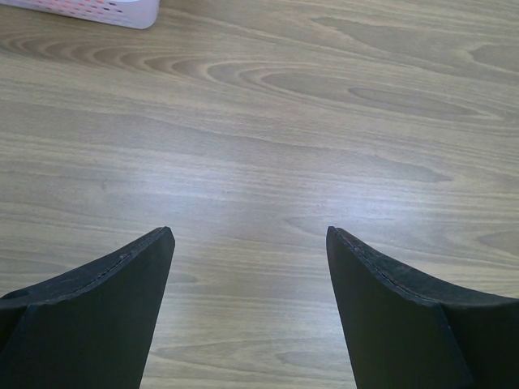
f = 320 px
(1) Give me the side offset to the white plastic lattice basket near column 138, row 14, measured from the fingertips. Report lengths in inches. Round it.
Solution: Left: 4in
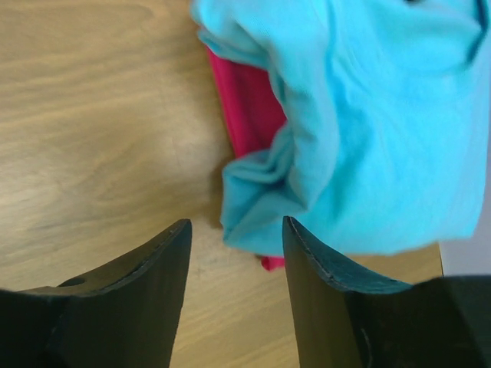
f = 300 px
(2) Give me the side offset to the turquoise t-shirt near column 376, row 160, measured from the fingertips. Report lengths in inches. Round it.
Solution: Right: 3in
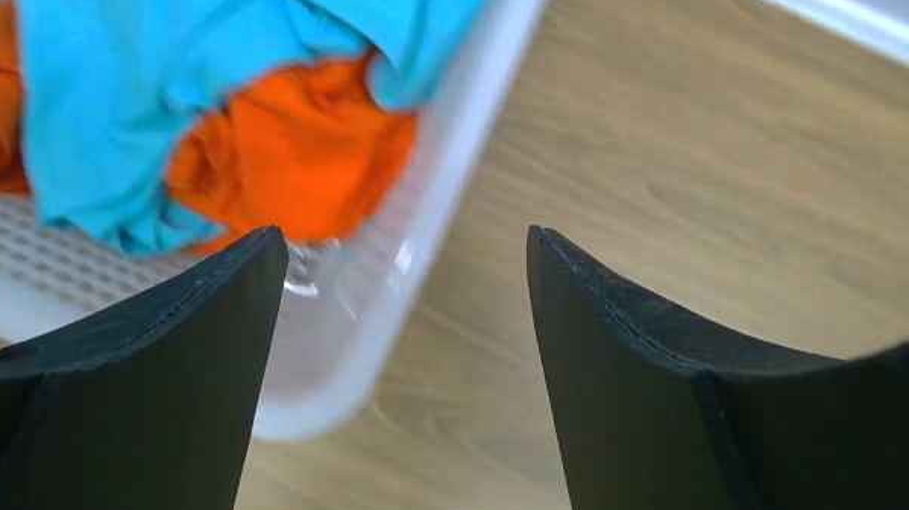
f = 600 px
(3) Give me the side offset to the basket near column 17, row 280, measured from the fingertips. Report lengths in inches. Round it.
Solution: Left: 6in
